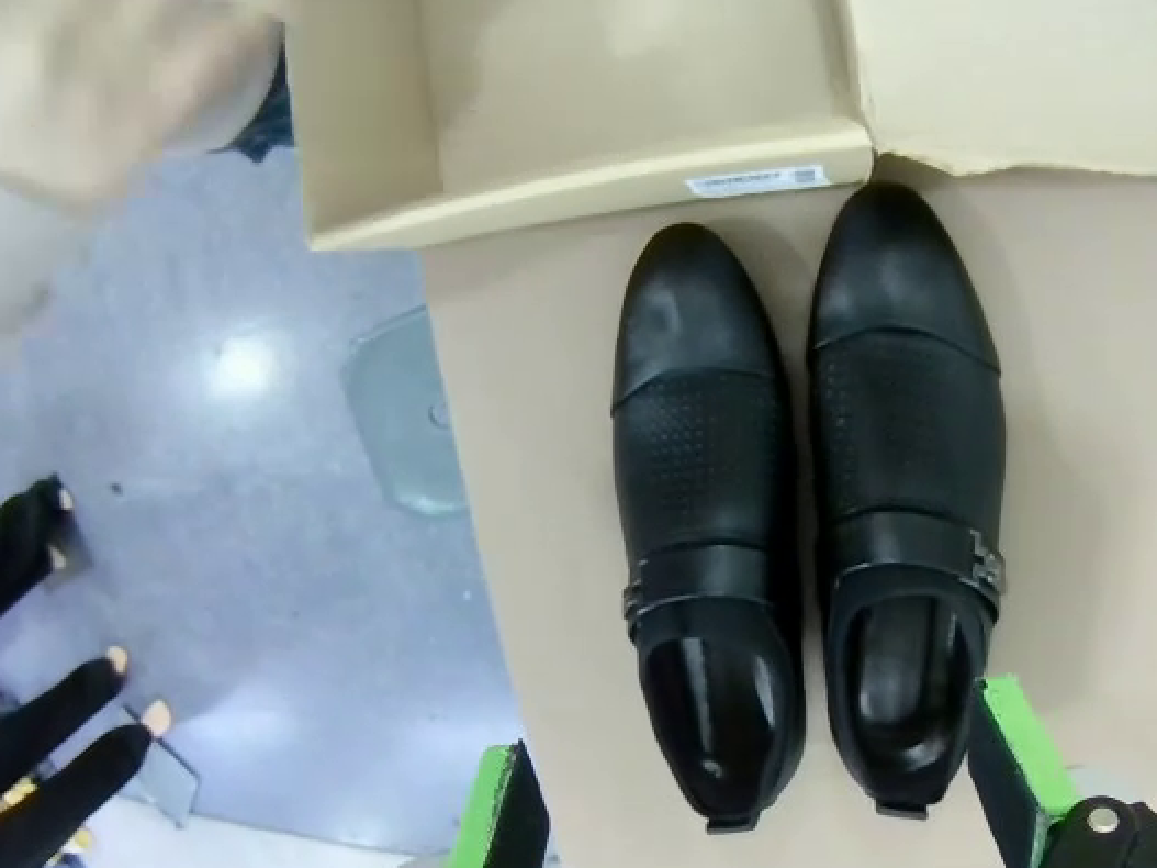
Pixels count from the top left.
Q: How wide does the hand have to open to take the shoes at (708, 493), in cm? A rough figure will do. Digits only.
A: 8
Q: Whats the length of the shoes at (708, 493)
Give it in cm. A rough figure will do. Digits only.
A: 28
